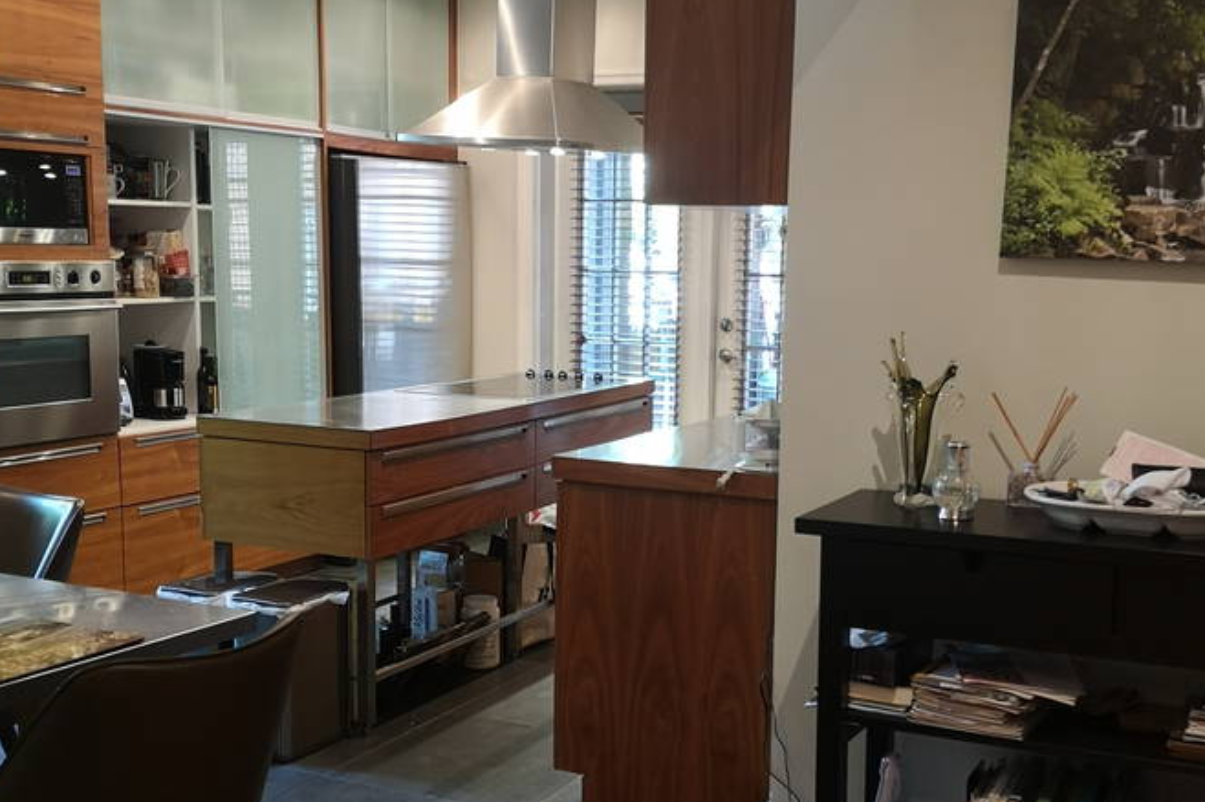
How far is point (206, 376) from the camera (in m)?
6.25
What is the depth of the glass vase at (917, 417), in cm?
309.5
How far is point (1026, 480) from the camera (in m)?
3.06
